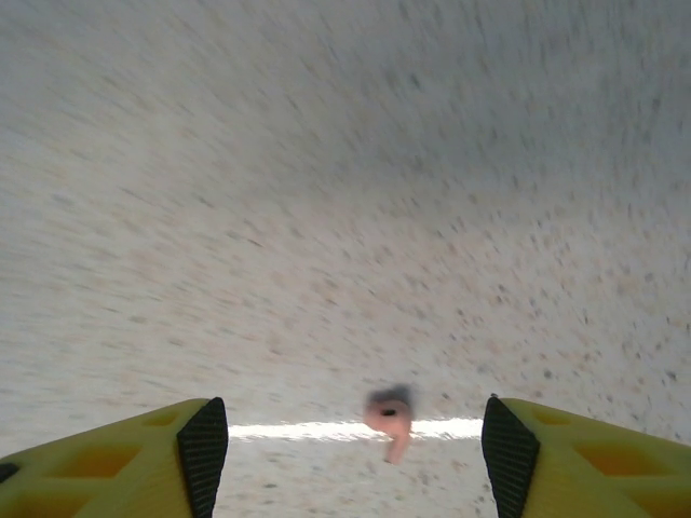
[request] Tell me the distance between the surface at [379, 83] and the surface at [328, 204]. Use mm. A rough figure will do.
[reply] About 59 millimeters apart.
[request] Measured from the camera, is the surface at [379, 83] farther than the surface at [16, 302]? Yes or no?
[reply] no
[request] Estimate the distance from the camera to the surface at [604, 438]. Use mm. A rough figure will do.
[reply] About 69 millimeters.
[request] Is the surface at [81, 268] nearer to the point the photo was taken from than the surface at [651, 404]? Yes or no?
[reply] no
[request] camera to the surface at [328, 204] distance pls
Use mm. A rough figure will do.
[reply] Maybe 198 millimeters.
